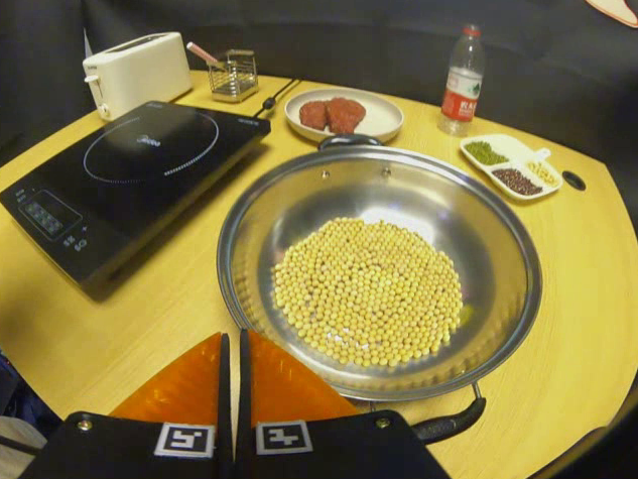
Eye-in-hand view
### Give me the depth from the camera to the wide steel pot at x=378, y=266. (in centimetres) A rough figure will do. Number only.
31

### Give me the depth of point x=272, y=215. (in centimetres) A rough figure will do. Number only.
30

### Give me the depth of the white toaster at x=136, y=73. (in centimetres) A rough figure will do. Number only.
43

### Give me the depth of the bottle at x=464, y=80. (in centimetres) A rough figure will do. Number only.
43

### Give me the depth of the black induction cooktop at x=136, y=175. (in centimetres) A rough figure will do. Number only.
31

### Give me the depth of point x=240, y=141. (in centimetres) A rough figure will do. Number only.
37

